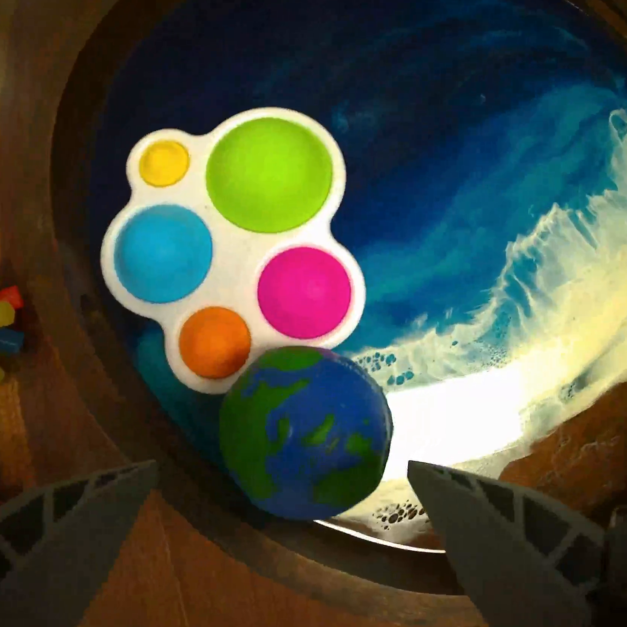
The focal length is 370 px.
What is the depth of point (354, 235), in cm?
17.5
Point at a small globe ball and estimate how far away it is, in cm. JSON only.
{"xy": [324, 440], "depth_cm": 11.2}
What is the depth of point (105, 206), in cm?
17.4
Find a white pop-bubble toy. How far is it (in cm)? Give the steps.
Location: (220, 247)
Edge pixels: (105, 281), (330, 230)
Apparent size = √((330 − 105)² + (281 − 230)²) = 231 px
Actual size ≈ 10.9 cm
Distance from the camera = focal length × actual size / apparent size = 370 × 10.9 / 231 = 17.5 cm
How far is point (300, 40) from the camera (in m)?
0.179
